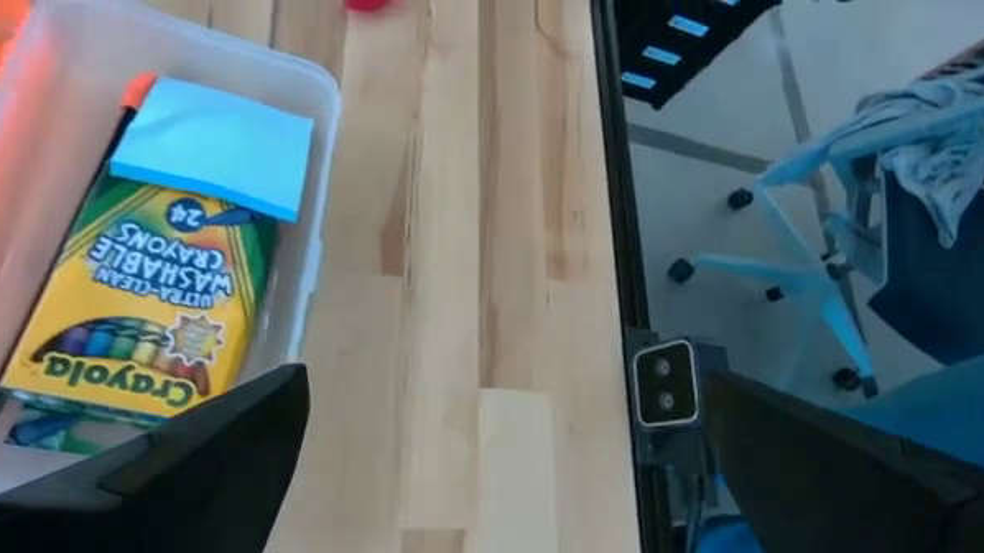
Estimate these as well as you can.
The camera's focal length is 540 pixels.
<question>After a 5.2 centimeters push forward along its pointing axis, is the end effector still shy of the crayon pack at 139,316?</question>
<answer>Yes.</answer>
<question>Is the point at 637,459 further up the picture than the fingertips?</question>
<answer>No.</answer>
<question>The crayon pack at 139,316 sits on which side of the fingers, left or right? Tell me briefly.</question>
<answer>Looks like left.</answer>
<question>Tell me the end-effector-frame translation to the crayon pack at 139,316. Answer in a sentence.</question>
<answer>You'd move 14.0 centimeters to the left, 2.2 centimeters down and 9.8 centimeters forward.</answer>
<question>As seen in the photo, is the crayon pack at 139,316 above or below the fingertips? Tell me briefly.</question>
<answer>The crayon pack at 139,316 appears above the fingertips in the photo.</answer>
